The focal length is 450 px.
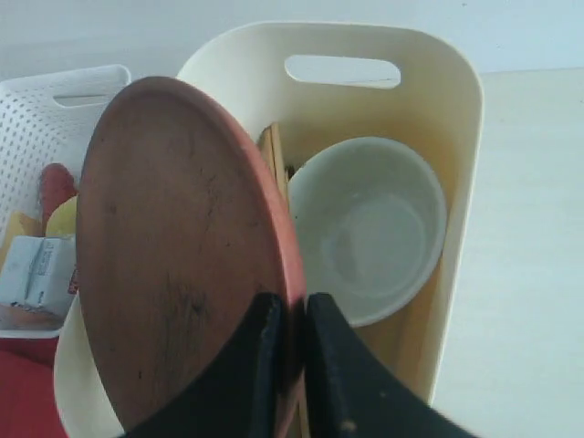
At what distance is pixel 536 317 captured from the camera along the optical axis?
306 mm

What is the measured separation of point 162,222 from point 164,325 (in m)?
0.04

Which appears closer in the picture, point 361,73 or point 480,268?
point 480,268

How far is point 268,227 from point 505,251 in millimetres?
272

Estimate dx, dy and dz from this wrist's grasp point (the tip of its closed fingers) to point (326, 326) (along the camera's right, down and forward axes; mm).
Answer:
(6, -7, -25)

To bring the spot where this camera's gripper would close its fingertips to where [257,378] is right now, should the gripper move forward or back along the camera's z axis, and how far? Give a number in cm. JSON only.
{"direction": "back", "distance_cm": 4.4}

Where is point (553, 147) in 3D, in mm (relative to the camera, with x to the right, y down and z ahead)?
(200, -41, 345)

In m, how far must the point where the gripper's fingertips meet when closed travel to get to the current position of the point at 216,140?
0.06

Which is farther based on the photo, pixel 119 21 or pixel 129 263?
pixel 119 21

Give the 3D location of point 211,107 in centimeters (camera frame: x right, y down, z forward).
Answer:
(-2.2, -2.6, 12.5)

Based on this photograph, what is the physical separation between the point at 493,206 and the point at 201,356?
27.2 centimetres

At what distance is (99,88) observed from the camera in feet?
1.30

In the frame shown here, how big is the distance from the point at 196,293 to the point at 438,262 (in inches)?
6.07

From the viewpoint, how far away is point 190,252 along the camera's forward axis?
147 millimetres

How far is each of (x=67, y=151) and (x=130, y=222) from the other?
0.34m

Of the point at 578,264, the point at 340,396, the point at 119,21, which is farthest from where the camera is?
the point at 119,21

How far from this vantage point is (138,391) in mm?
168

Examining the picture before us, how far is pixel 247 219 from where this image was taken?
4.74 inches

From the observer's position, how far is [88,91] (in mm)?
402

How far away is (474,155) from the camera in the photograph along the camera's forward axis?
20.9 cm

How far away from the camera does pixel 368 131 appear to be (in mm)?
326

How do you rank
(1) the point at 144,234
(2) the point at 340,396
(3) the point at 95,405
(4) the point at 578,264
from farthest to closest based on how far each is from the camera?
(4) the point at 578,264
(3) the point at 95,405
(1) the point at 144,234
(2) the point at 340,396

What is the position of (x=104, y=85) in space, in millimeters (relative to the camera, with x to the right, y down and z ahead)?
(-160, -100, 391)

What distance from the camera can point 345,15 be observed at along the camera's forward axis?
1.131 feet

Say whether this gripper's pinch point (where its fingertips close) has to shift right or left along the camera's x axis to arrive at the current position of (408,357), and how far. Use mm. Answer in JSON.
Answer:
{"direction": "right", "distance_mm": 71}

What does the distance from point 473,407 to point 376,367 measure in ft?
0.87

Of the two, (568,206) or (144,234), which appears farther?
(568,206)
